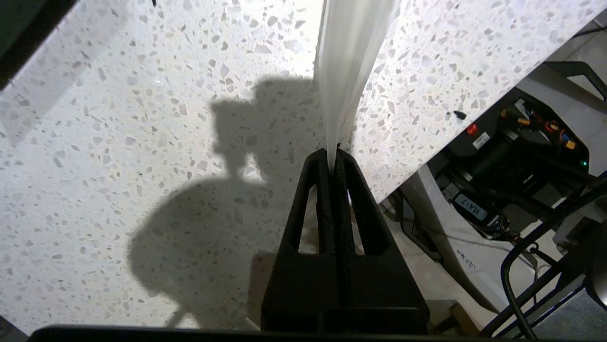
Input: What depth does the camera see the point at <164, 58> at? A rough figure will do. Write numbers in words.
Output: fourteen centimetres
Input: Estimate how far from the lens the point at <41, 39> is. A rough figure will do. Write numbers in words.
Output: fourteen centimetres
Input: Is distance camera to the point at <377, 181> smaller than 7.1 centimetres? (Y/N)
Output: N
